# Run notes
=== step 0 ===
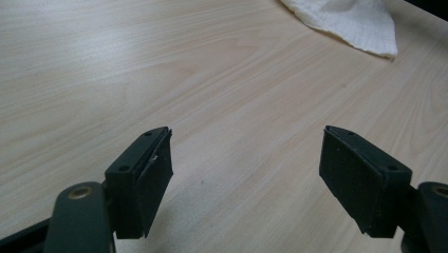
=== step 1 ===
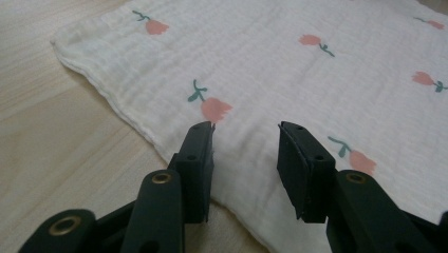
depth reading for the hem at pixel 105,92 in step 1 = 10.7cm
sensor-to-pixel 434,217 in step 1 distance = 9.8cm
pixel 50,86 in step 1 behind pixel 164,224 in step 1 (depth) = 6.8cm
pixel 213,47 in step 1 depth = 16.1cm
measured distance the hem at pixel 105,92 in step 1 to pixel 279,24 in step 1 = 14.7cm
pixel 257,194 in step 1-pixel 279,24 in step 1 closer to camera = Pixel 257,194 in step 1
